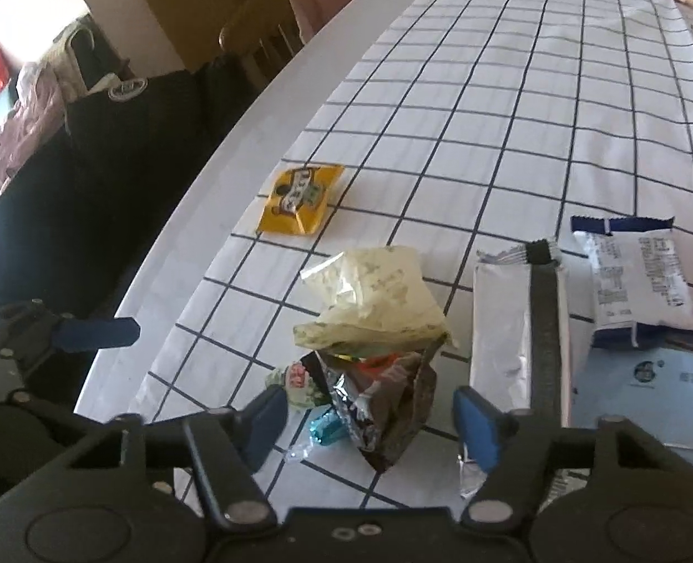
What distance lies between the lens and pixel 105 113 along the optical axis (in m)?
0.56

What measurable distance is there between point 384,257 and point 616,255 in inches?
4.64

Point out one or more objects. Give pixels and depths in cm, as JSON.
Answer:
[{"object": "pale blue packet", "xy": [657, 396], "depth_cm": 13.7}, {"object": "crumpled dark brown wrapper", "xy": [385, 402], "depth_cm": 13.5}, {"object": "white-and-blue packet", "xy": [637, 280], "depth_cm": 16.6}, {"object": "yellow packet", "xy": [299, 196], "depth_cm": 26.0}, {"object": "cream bag", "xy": [373, 291], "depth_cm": 17.4}, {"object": "silver packet", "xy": [507, 340], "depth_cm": 17.0}]

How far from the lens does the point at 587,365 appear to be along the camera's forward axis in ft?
0.54

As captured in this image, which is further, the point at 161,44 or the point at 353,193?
the point at 161,44

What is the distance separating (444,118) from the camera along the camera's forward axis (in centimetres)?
29.4

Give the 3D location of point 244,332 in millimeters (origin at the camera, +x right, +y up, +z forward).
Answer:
(-62, -31, 245)

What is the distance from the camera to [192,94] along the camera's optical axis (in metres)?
0.62

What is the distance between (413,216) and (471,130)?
90 millimetres

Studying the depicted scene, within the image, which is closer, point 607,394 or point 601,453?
point 601,453

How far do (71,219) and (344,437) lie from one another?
600 millimetres

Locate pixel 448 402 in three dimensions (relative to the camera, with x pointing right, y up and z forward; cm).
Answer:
(4.8, -5.7, 18.5)

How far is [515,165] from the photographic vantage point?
0.25 m

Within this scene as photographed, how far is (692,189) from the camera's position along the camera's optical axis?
0.640ft

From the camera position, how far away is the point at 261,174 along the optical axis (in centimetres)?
32.6

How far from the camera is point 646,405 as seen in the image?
0.14 metres

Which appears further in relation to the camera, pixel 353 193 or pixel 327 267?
pixel 353 193

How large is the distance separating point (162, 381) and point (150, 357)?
26mm
